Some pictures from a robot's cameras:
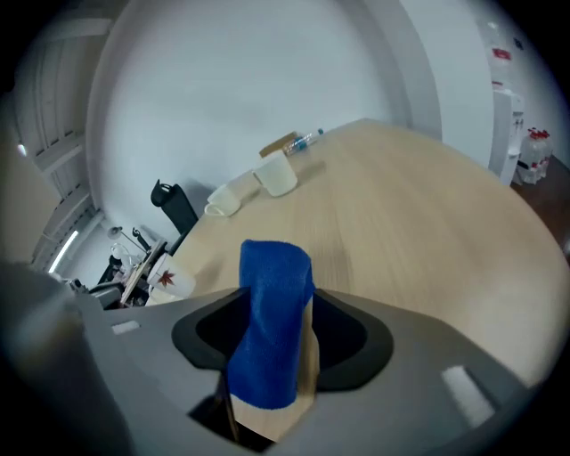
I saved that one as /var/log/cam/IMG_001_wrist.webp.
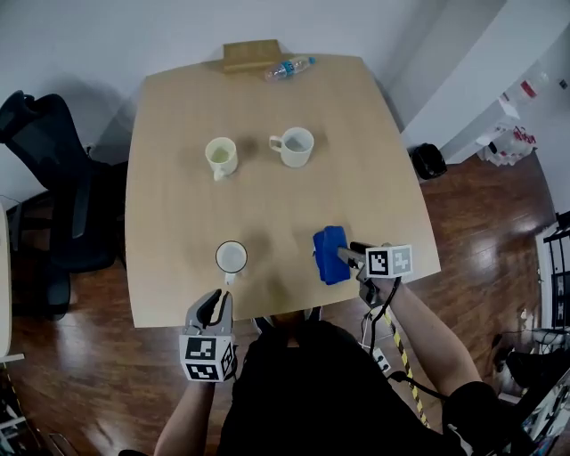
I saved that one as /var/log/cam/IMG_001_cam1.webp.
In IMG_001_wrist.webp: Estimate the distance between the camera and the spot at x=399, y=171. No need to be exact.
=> 19 cm
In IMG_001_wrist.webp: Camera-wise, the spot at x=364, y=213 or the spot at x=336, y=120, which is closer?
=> The spot at x=364, y=213
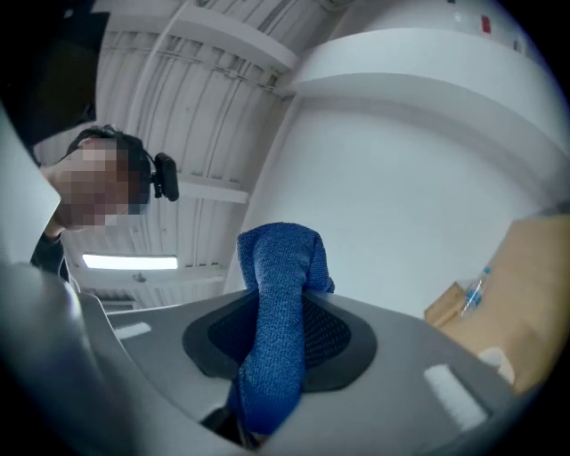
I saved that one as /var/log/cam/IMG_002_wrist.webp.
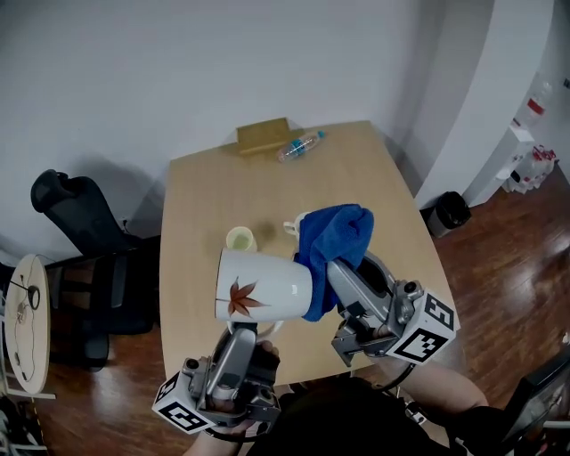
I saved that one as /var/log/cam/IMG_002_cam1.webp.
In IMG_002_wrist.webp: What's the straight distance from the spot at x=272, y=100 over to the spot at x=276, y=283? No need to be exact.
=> 192 cm
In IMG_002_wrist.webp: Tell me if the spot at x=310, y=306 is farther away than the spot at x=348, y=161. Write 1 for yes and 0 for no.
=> 0
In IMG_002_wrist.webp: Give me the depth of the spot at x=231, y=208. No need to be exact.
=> 188 cm
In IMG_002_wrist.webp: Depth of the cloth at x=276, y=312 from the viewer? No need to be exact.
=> 8 cm
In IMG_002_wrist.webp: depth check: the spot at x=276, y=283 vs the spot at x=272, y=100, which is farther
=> The spot at x=272, y=100
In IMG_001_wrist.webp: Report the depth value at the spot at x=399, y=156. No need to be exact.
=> 22 cm
